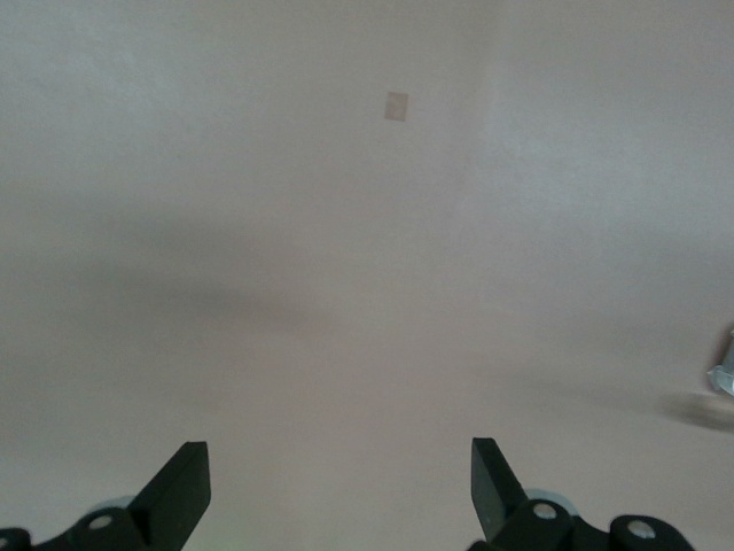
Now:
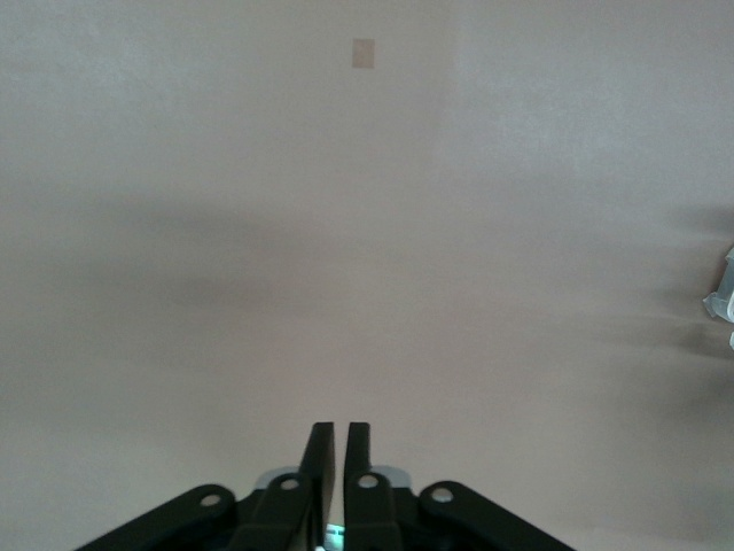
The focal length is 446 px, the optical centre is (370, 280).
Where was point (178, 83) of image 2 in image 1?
[208, 117]
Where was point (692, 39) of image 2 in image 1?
[708, 124]
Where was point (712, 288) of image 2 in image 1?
[717, 362]
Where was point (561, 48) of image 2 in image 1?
[587, 120]
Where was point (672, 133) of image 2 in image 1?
[686, 209]
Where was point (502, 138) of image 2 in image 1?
[525, 199]
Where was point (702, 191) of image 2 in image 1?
[712, 266]
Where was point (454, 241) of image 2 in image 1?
[470, 296]
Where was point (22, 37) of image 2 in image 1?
[56, 59]
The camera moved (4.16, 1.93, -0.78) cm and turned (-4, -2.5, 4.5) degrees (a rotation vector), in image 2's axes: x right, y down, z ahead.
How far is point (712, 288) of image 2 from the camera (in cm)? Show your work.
Match in image 1: (717, 362)
Lens distortion: small
With the camera's turn undone = (717, 362) rotated by (4, 2.5, -4.5) degrees = (751, 304)
Shift in x = 751 - 712 = 39 px
Pixels from centre = 751 - 370 = 381 px
Depth = (focal length * move right - pixels from centre * move ahead) / shift = (446 * 4.16 - 381 * (-0.78)) / 39 = (1855.36 - (-297.18)) / 39 = 2152.54 / 39 = 55.2 cm
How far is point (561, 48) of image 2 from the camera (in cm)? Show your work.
Match in image 1: (587, 120)
Lens distortion: small
With the camera's turn undone = (587, 120) rotated by (4, 2.5, -4.5) degrees = (603, 61)
Shift in x = 603 - 561 = 42 px
Pixels from centre = 603 - 370 = 233 px
Depth = (focal length * move right - pixels from centre * move ahead) / shift = (446 * 4.16 - 233 * (-0.78)) / 42 = (1855.36 - (-181.74)) / 42 = 2037.1 / 42 = 48.5 cm
